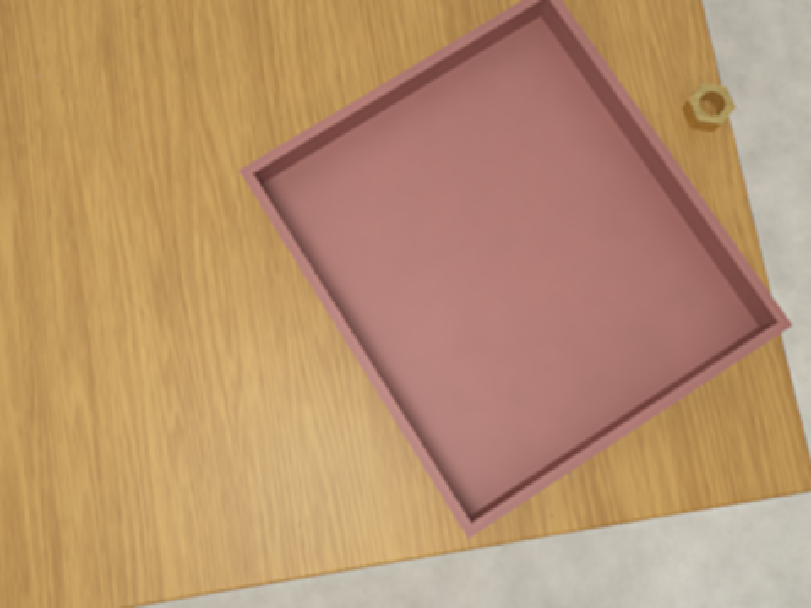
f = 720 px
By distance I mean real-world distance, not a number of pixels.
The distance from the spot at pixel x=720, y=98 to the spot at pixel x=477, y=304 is 0.205 meters.
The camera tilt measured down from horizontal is 82°.
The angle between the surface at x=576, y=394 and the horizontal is 0°.
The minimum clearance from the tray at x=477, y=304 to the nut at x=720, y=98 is 0.034 meters.
